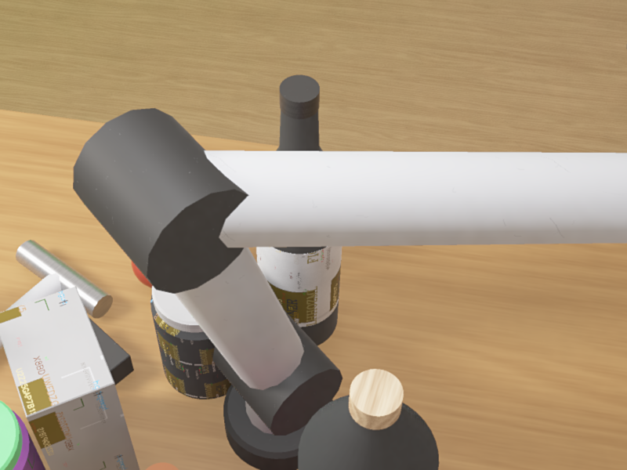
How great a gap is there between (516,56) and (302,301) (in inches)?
71.89

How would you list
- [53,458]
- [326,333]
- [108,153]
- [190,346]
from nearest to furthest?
[108,153] → [53,458] → [190,346] → [326,333]

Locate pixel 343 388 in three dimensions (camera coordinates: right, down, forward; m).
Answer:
(0.028, 0.143, 0.891)

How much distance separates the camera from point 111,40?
2.53 metres

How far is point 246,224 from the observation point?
0.54 m

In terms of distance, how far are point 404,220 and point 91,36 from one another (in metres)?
2.15

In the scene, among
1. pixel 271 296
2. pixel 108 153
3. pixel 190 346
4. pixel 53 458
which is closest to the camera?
pixel 108 153

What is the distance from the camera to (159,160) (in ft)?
1.72

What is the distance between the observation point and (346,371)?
90.2cm

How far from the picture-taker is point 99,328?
896 millimetres

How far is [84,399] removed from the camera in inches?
27.24

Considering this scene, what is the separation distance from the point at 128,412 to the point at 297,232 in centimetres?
39.9

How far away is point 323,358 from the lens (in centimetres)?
76.8

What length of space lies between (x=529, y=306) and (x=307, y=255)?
0.27 metres

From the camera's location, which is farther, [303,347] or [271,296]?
[303,347]

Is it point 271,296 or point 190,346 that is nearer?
point 271,296

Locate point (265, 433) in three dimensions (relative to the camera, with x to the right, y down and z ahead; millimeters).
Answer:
(-41, 171, 822)

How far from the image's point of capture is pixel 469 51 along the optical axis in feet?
8.28

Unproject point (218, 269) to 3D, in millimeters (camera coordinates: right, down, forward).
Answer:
(-56, 20, 561)

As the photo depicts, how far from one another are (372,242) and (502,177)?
8.5 cm

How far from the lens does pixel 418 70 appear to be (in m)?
2.47

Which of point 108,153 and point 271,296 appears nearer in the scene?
point 108,153

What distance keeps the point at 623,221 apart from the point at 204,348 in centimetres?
37.8
